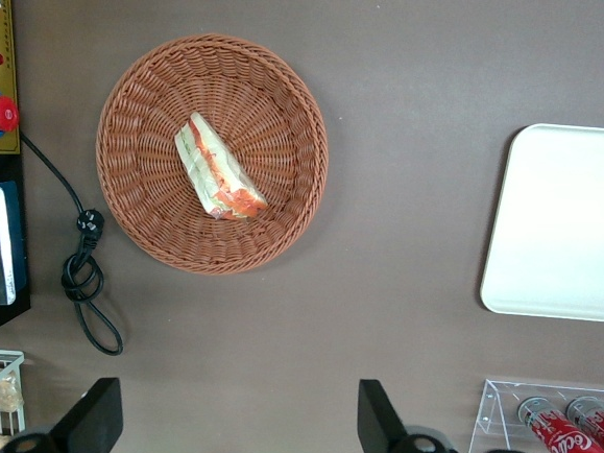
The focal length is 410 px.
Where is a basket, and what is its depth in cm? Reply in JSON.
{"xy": [146, 137], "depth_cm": 54.5}
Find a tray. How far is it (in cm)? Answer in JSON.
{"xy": [552, 231], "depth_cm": 56.1}
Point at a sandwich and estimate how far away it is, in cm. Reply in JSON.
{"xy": [216, 170], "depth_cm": 46.0}
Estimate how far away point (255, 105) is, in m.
0.53
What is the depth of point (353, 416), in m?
0.65
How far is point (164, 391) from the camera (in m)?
0.65
